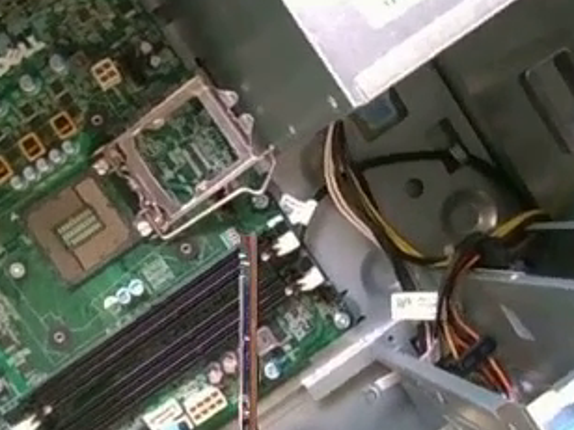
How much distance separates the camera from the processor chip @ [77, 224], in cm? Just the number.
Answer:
35.5
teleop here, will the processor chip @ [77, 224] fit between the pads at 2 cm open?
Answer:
No
